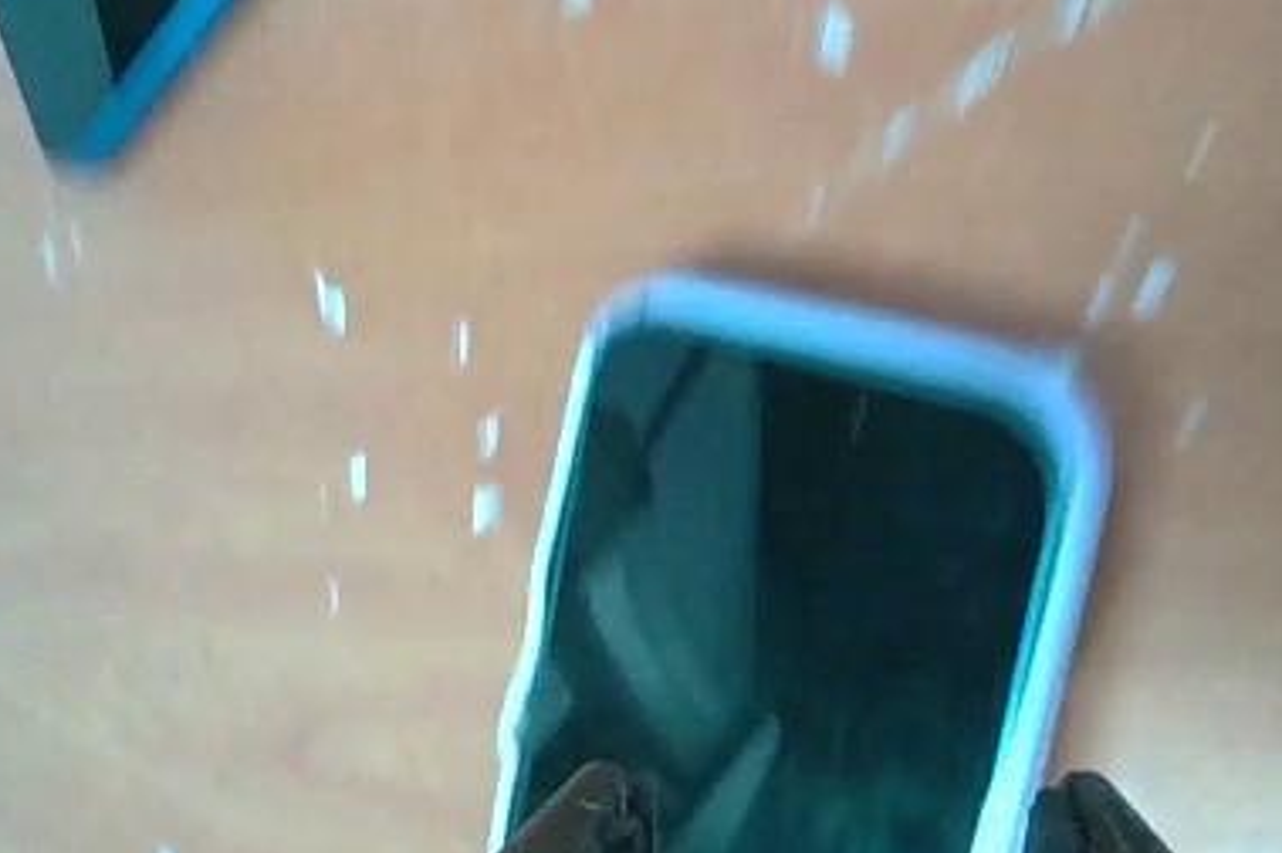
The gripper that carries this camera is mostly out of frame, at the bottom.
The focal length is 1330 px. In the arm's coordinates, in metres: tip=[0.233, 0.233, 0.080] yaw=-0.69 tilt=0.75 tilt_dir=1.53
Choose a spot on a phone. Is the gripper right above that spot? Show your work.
Phone: at (823, 512)
Where the gripper would land: (1149, 686)
Error right in the picture ≈ -0.037 m
Error up in the picture ≈ 0.020 m
Picture right, in the arm's axes = (cos(yaw), sin(yaw)) = (cos(-0.69), sin(-0.69)) = (0.771, -0.637)
Picture up, in the arm's axes = (-sin(yaw), cos(yaw)) = (0.637, 0.771)
Move = error right × picture right + error up × picture up = -0.037 × (0.771, -0.637) + 0.020 × (0.637, 0.771) = (-0.016, 0.039) m
Target = tip + move = (0.233, 0.233) + (-0.016, 0.039) = (0.217, 0.272) m
Distance to move = √((-0.016)² + 0.039²) = 0.042 m
Lined up (within 0.02 m)? 0.042 ≥ 0.02, so no
